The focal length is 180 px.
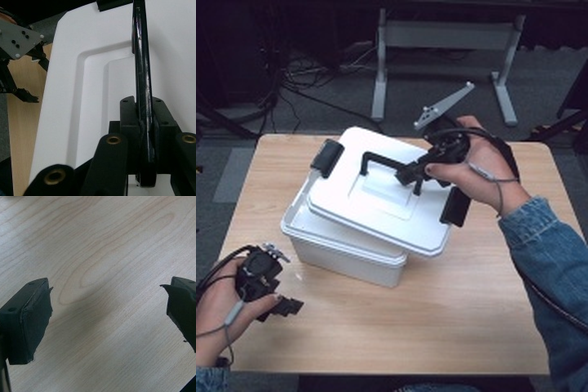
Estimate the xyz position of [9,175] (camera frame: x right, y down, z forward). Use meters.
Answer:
(-0.211, 0.187, 0.465)

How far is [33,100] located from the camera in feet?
1.164

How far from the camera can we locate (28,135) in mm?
396

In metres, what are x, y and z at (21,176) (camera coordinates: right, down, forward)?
(-0.142, 0.148, 0.360)

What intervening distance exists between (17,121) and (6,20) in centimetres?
22.1

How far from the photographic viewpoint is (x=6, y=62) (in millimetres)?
315

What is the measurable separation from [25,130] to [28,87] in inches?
4.23

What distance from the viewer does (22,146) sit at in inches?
15.25

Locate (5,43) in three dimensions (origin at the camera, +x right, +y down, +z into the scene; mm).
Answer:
(-131, -78, 276)

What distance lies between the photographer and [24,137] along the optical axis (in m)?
0.396

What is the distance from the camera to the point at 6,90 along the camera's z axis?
1.046 ft

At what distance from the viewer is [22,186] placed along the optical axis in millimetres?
350

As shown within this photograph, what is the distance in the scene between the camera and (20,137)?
15.69 inches

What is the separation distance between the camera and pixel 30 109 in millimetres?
425

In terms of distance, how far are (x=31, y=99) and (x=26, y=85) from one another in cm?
12.5
